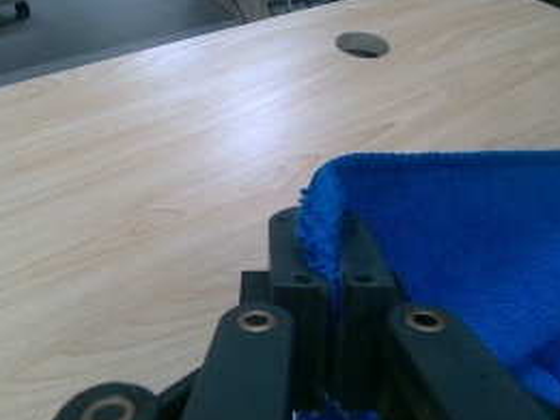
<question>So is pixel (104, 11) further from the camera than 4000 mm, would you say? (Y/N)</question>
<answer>N.</answer>
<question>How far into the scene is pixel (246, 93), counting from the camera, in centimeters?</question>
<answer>35.8 cm.</answer>
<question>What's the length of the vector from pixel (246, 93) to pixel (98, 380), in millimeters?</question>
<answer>235 mm.</answer>
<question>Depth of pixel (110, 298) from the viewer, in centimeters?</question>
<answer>22.6 cm.</answer>
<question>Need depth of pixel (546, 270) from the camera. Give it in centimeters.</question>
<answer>17.4 cm.</answer>
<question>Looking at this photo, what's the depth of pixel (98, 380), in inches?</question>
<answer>7.8 in.</answer>
